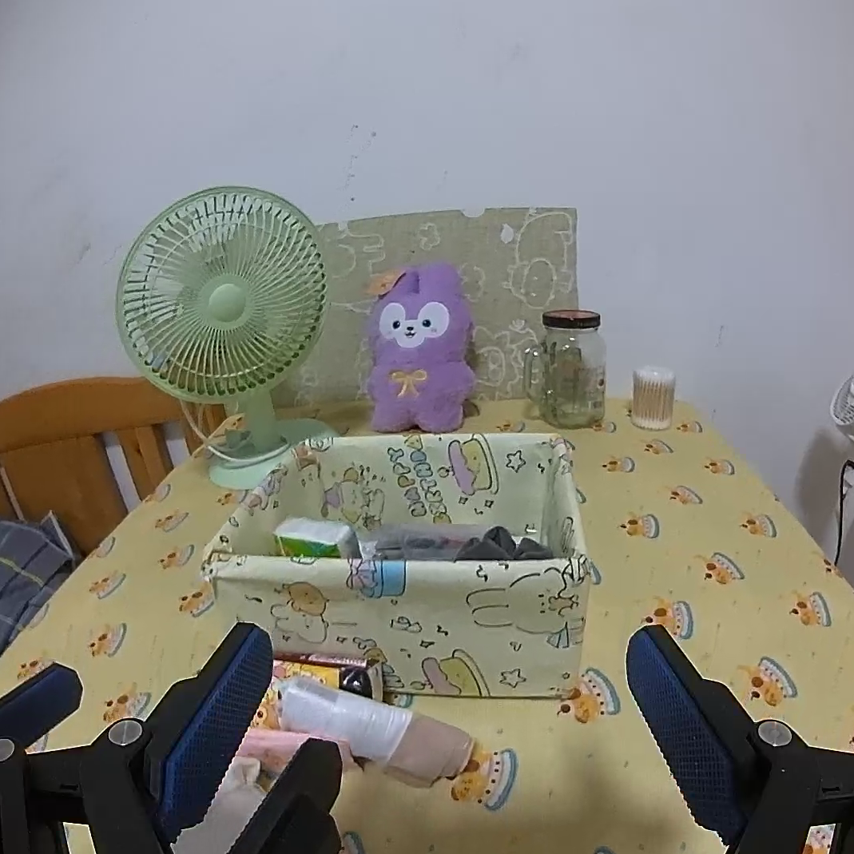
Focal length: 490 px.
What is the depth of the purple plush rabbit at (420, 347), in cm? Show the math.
Real size ≈ 12.3 cm
Edge pixels: (371, 347), (466, 347)
Apparent size = 466 - 371 = 95 px
Distance from the camera = focal length · real size / apparent size = 490 · 12.3 / 95 = 63.4 cm
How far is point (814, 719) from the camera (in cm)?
20.6
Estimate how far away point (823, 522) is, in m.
0.763
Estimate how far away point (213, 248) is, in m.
0.375
